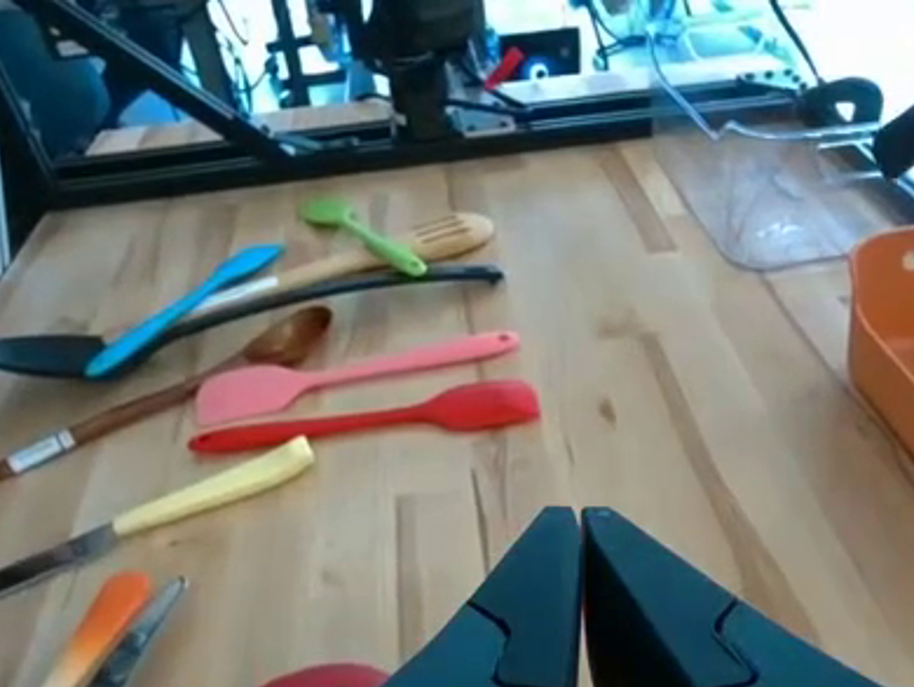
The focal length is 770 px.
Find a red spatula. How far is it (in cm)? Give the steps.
Pixel: (483, 406)
Opposite edges: (190, 447), (536, 398)
Span in the image = √((536 − 190)² + (447 − 398)²) = 349 px
Physical span ≈ 20.6 cm
Depth = focal length × physical span ÷ span in the image = 770 × 20.6 ÷ 349 = 45.4 cm
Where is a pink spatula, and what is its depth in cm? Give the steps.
Pixel: (249, 390)
Opposite edges: (196, 404), (506, 330)
Span in the image = √((506 − 196)² + (404 − 330)²) = 319 px
Physical span ≈ 20.3 cm
Depth = focal length × physical span ÷ span in the image = 770 × 20.3 ÷ 319 = 49.0 cm
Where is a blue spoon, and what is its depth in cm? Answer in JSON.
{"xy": [258, 256], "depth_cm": 59.9}
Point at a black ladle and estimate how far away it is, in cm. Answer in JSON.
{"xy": [50, 355], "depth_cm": 49.3}
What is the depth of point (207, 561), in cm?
39.3
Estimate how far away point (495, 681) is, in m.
0.061
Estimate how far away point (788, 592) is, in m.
0.358
